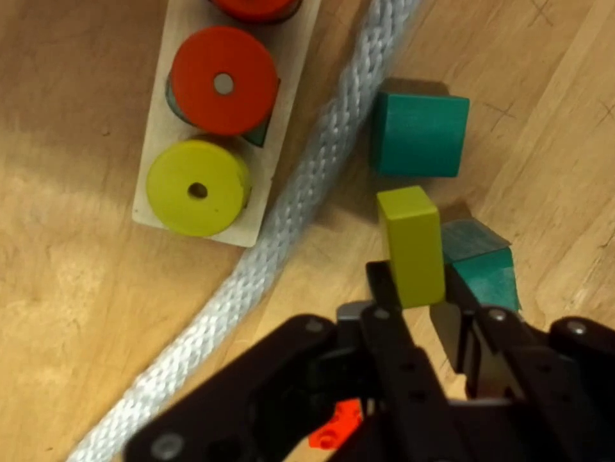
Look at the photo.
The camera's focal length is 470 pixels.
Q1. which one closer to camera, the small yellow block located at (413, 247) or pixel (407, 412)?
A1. Pixel (407, 412).

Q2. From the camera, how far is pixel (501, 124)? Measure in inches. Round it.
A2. 8 inches.

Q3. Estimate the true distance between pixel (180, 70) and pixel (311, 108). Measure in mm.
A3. 59 millimeters.

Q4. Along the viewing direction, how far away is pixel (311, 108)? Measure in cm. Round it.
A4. 20 centimeters.

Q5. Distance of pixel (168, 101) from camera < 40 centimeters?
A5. Yes.

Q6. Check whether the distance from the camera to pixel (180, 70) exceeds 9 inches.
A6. No.

